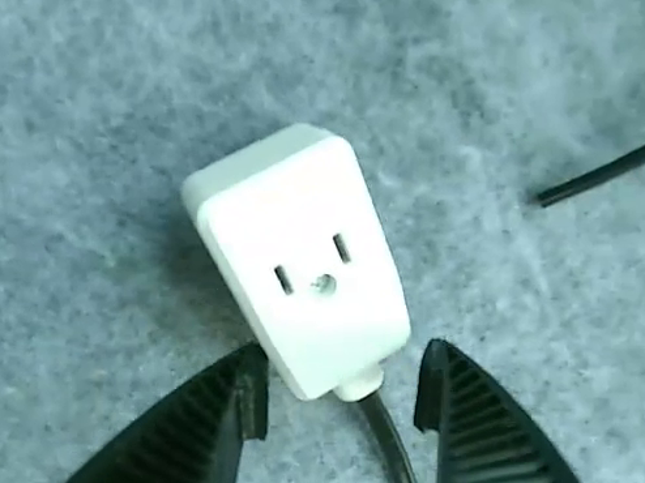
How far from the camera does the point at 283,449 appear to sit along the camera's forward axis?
144 millimetres

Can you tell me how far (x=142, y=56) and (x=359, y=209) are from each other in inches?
2.13

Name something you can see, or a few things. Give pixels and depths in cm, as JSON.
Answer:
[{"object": "white boxy plastic outlet socket", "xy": [298, 249], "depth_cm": 10.5}]

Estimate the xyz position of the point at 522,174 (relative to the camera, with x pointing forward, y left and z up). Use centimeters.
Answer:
(13.4, -4.5, 1.5)

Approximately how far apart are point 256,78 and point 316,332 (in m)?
0.053

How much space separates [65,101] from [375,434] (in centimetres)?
10.2

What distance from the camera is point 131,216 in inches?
4.89

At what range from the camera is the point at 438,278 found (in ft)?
0.452

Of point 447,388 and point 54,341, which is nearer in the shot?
point 447,388

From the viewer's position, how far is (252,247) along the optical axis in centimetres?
10.3

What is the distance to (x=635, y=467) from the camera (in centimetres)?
16.1

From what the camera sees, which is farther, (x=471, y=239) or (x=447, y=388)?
(x=471, y=239)

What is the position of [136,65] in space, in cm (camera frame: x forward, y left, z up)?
(11.7, 3.7, 3.5)

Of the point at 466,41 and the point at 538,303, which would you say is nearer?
the point at 466,41

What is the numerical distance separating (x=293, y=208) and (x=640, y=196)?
3.47 inches

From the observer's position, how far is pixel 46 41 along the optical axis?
114 mm

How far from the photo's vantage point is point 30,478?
13.6 centimetres

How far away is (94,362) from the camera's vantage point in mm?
131
